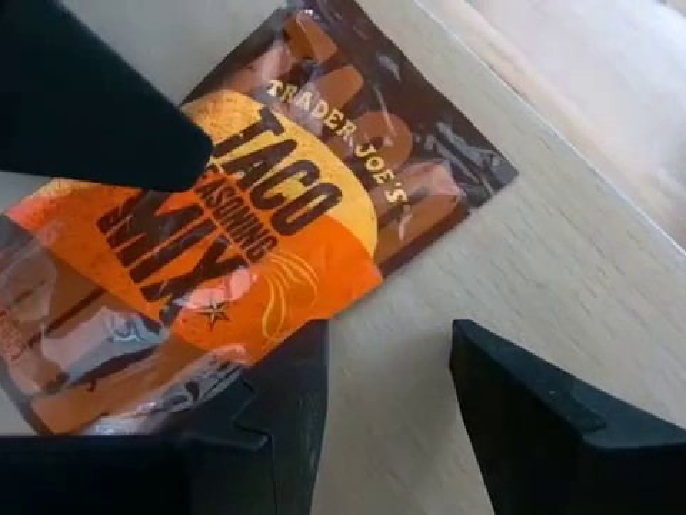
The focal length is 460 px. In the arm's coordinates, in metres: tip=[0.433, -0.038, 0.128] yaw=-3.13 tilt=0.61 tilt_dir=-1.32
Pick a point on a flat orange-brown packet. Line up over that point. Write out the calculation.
Flat orange-brown packet: at (242, 228)
Spot straight below the gripper: (394, 339)
Offset right in the image ≈ -0.035 m
Offset up in the image ≈ 0.025 m
Image right, in the arm's axes = (cos(yaw), sin(yaw)) = (cos(-3.13), sin(-3.13)) = (-1.000, -0.012)
Image up, in the arm's axes = (-sin(yaw), cos(yaw)) = (0.012, -1.000)
Move = offset right * image right + offset up * image up = -0.035 * (-1.000, -0.012) + 0.025 * (0.012, -1.000) = (0.035, -0.025) m
Target = tip + move = (0.433, -0.038) + (0.035, -0.025) = (0.468, -0.063) m
Length of the move = sqrt(0.035^2 + (-0.025)^2) = 0.043 m
Lined up already (within 0.02 m)? 0.043 >= 0.02, so no
